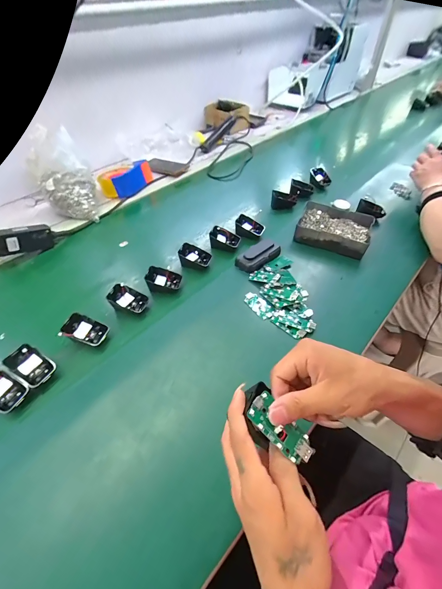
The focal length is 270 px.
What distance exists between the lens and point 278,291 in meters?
0.521

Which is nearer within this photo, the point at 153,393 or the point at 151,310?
the point at 153,393

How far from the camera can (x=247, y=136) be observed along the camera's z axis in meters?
1.181

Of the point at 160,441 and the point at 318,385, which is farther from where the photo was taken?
the point at 160,441

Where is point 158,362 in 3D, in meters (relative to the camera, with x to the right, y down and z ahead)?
(-0.102, 0.111, 0.444)

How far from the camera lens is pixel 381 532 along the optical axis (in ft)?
1.221

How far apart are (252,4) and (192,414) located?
1749mm

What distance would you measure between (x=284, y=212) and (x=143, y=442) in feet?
2.079

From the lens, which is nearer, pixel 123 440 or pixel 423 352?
pixel 123 440

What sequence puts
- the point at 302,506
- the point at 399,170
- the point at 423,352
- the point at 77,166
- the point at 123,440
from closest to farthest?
the point at 302,506
the point at 123,440
the point at 77,166
the point at 423,352
the point at 399,170

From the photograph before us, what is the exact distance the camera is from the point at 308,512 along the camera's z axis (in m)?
0.207

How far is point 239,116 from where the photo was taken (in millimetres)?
1108

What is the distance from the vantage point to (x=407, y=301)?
716 mm

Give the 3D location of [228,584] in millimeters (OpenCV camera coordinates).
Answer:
(10, 382, 360)

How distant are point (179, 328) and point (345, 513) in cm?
39.8

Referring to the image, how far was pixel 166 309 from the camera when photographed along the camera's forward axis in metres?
0.538

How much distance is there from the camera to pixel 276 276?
1.793 ft

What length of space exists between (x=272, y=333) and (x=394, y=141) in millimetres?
1328

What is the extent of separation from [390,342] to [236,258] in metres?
0.715

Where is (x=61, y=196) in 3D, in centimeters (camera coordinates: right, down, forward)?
(-40.5, -24.9, 69.3)

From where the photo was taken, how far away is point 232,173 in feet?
3.067

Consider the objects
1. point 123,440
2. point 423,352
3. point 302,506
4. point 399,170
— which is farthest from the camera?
point 399,170

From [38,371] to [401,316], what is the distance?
84.0 centimetres
